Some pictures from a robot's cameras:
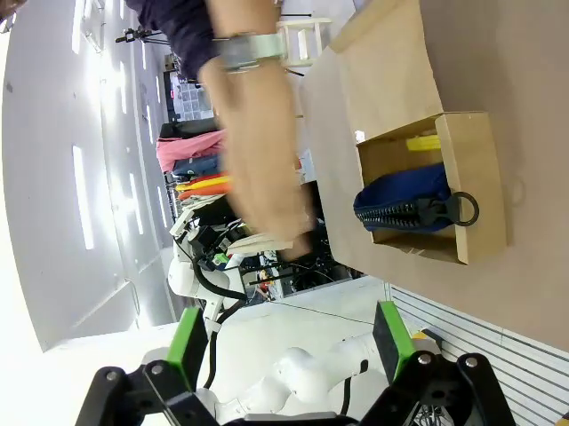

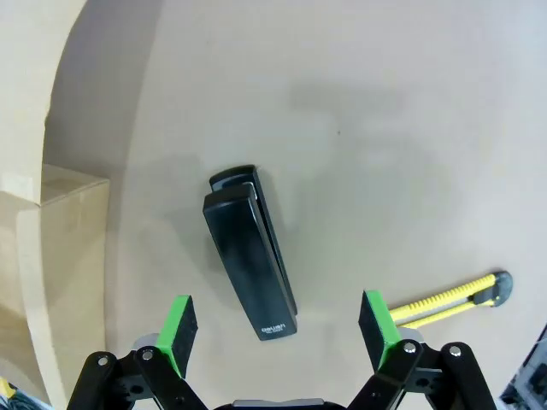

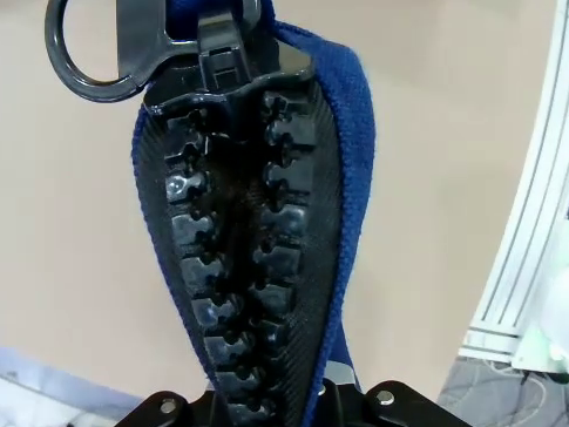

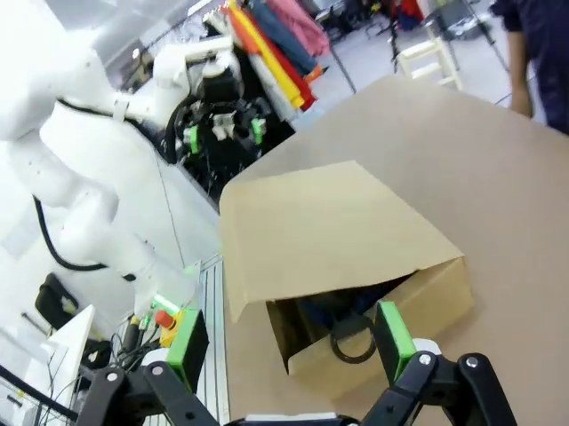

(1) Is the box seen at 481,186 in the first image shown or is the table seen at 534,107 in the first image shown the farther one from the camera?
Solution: The box, it's more distant.
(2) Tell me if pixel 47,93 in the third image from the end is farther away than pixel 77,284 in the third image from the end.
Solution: nope
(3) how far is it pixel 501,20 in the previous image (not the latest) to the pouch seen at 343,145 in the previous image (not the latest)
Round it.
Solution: Roughly 0.4 m.
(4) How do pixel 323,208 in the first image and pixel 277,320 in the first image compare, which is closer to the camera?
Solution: Pixel 323,208 in the first image, I think.
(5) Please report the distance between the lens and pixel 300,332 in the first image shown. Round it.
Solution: Looks like 1.8 m.
